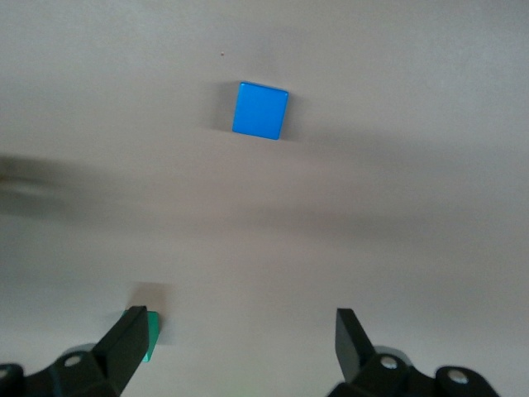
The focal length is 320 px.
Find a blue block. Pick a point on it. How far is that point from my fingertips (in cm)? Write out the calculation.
Where the fingertips would meet: at (245, 316), depth ≈ 16.4 cm
Blue block: at (261, 105), depth ≈ 32.2 cm
Ahead = object depth − fingertip depth = 32.2 − 16.4 = 15.8 cm
Right of the fingertips ≈ 0.6 cm
Down from the fingertips ≈ -15.5 cm
Total distance = √(ahead² + right² + down²) = √(15.8² + 0.6² + (-15.5)²) = 22.1 cm
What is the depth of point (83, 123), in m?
0.37
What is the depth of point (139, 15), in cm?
33.1
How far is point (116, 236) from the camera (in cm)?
43.0
